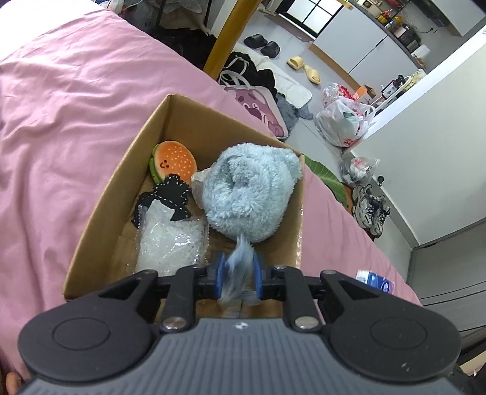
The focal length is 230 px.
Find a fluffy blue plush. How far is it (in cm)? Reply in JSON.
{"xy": [249, 191], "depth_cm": 17.3}
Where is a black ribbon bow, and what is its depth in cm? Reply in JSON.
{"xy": [170, 197], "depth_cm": 21.2}
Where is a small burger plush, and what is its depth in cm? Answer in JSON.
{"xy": [175, 163], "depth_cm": 22.1}
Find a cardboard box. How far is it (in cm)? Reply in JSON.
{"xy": [100, 207], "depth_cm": 12.6}
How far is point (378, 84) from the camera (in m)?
1.656
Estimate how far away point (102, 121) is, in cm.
23.5
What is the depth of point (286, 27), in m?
1.882
